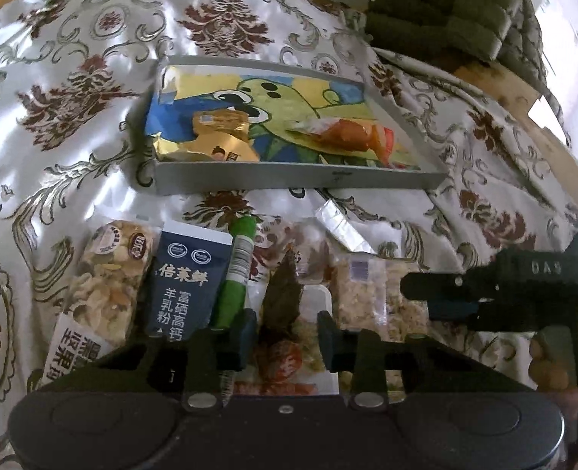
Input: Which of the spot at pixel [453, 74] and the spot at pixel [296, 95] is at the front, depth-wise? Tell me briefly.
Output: The spot at pixel [296, 95].
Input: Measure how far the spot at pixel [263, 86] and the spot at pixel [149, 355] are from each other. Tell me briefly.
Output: They're about 15.9in apart.
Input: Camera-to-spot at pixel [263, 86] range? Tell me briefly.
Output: Its depth is about 15.2in.
